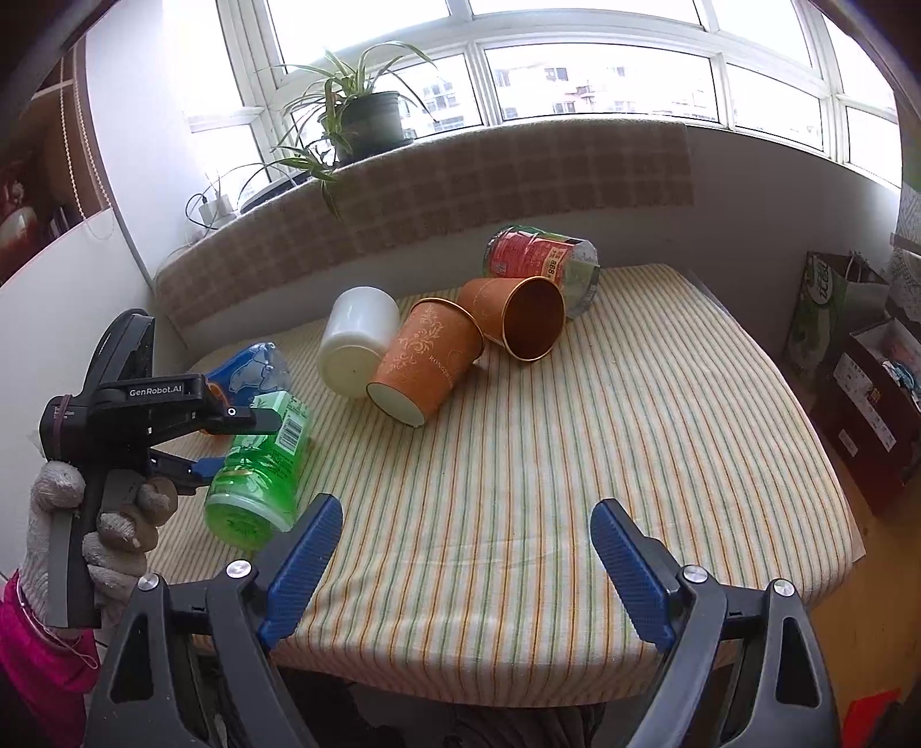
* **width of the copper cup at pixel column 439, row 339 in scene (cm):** 5.7
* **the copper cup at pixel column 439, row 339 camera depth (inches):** 10.3
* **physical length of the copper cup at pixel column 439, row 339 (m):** 0.102
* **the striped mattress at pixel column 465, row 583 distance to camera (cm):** 18.0
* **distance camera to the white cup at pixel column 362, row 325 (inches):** 11.4
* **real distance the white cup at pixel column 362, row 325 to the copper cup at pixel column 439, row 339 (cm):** 7.5
